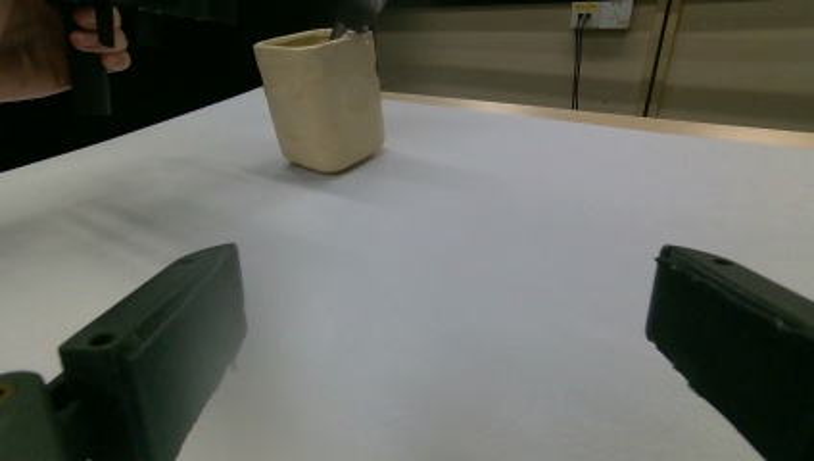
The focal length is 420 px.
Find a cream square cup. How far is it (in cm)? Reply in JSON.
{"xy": [317, 70], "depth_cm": 31.8}
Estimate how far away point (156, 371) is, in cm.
6.1
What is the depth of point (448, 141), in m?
0.412
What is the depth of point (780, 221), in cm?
25.1
